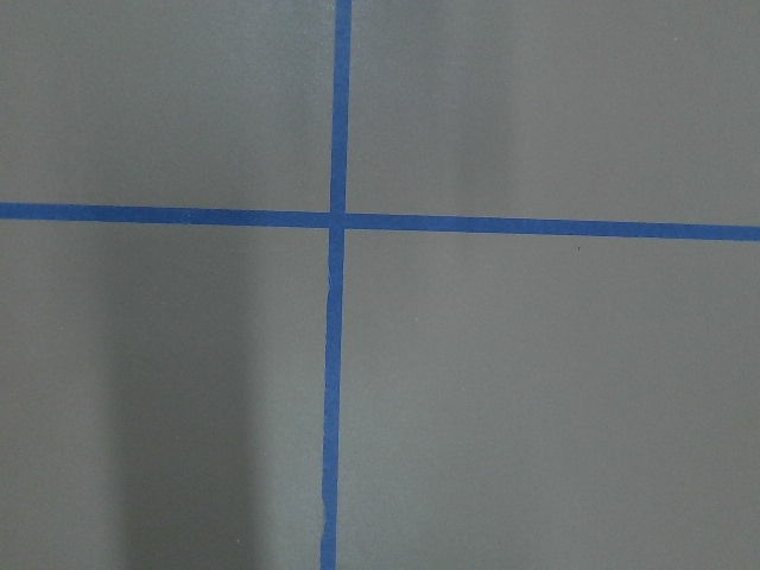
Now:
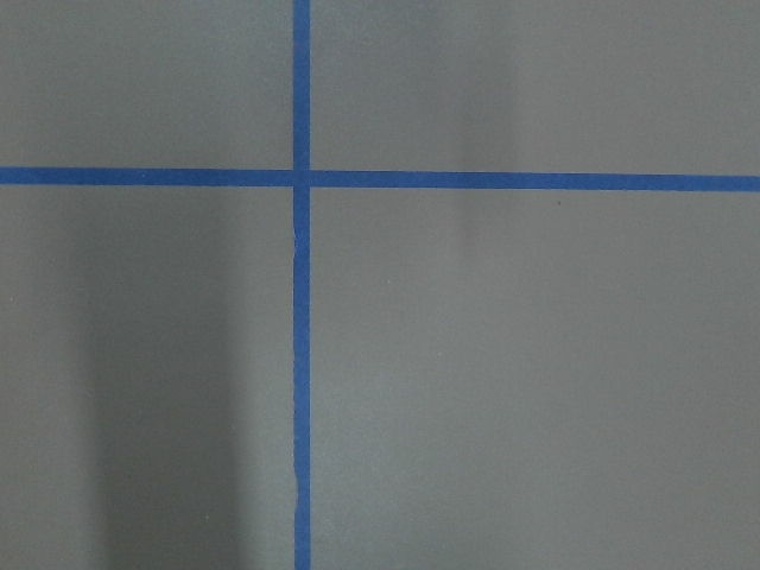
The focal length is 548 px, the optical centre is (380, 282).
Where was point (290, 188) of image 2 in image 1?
[326, 229]
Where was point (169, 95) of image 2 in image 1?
[216, 141]
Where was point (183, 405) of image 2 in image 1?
[218, 432]
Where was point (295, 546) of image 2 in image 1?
out of view
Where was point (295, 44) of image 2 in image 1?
[334, 97]
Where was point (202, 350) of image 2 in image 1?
[238, 380]
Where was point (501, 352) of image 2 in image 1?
[521, 387]
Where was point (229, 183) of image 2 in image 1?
[269, 224]
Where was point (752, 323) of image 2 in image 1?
[758, 365]
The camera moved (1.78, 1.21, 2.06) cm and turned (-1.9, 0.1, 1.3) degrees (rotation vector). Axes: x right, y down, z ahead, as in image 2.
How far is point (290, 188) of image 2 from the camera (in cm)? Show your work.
Same point in image 1: (326, 229)
Lens distortion: small
With the camera's turn undone = (326, 229) rotated by (1.9, -0.1, -1.3) degrees = (323, 212)
Disparity in x = 323 - 290 = 33 px
Pixels from centre = 323 - 380 = -57 px
Depth = (focal length * move right - pixels from centre * move ahead) / disparity = (548 * 1.78 - (-57) * 2.06) / 33 = (975.44 - (-117.42)) / 33 = 1092.86 / 33 = 33.1 cm
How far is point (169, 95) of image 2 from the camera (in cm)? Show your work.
Same point in image 1: (216, 141)
Lens distortion: small
With the camera's turn undone = (216, 141) rotated by (1.9, -0.1, -1.3) degrees = (210, 125)
Disparity in x = 210 - 169 = 41 px
Pixels from centre = 210 - 380 = -170 px
Depth = (focal length * move right - pixels from centre * move ahead) / disparity = (548 * 1.78 - (-170) * 2.06) / 41 = (975.44 - (-350.2)) / 41 = 1325.64 / 41 = 32.3 cm
